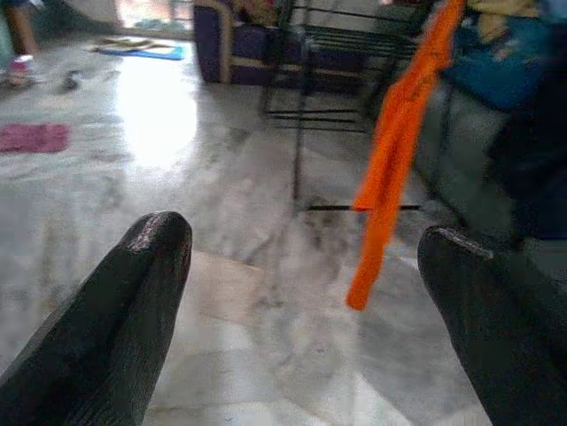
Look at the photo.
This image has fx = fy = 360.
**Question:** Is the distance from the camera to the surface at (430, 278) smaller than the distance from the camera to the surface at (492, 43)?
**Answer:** Yes

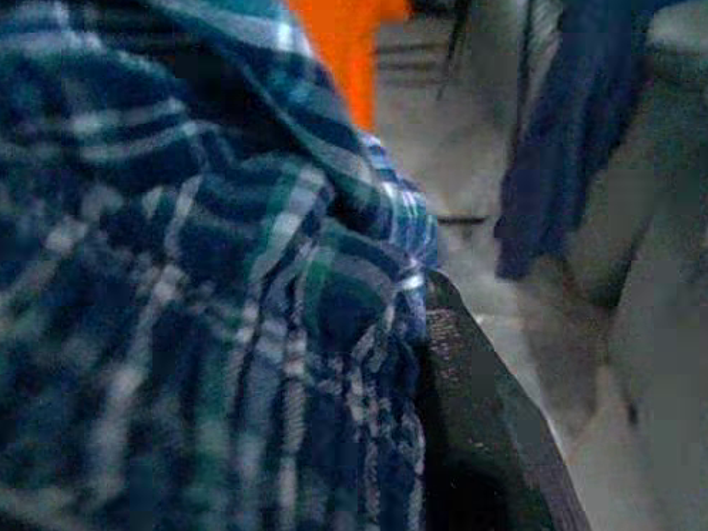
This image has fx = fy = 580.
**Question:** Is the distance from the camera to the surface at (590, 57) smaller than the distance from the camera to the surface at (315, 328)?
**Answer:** No

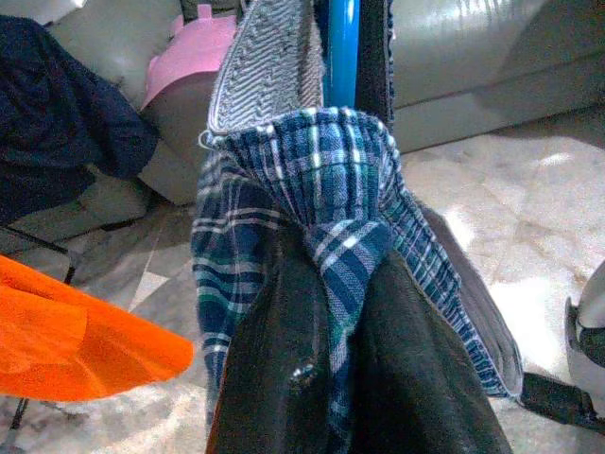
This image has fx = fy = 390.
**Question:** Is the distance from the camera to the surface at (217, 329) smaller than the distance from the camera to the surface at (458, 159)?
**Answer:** Yes

